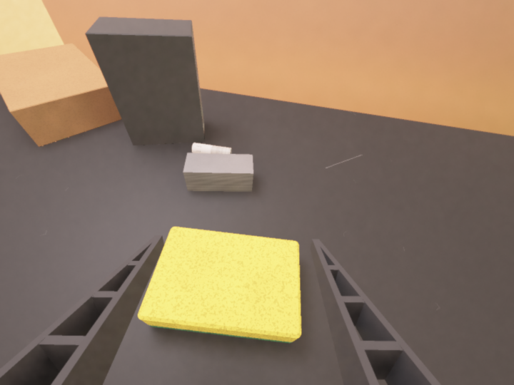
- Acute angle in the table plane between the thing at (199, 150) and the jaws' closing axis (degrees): 7
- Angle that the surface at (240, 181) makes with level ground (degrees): 90
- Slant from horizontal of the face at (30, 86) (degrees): 0
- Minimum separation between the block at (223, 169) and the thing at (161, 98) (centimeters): 5.7
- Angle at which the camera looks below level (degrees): 50
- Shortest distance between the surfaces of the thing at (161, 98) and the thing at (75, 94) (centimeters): 2.4
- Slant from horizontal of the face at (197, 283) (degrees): 0
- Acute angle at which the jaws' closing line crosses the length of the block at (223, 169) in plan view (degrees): 3
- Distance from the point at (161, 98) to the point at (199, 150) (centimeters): 7.3
